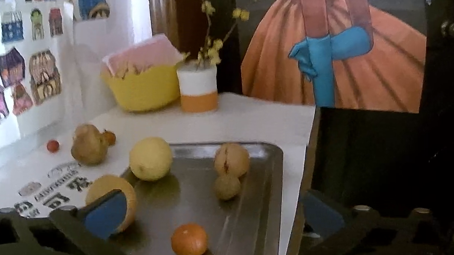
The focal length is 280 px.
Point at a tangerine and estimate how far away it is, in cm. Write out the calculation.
Pixel: (189, 241)
Edges: (170, 241), (208, 241)
Apparent size = 208 - 170 = 38 px
Actual size ≈ 3.1 cm
Distance from the camera = focal length · actual size / apparent size = 280 · 3.1 / 38 = 22.8 cm
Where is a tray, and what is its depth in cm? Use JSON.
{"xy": [249, 211], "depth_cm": 27.3}
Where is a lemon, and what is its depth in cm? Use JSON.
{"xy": [151, 158], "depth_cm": 33.2}
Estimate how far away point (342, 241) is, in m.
0.067
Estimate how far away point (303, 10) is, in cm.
73.6
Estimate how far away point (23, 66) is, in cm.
42.0
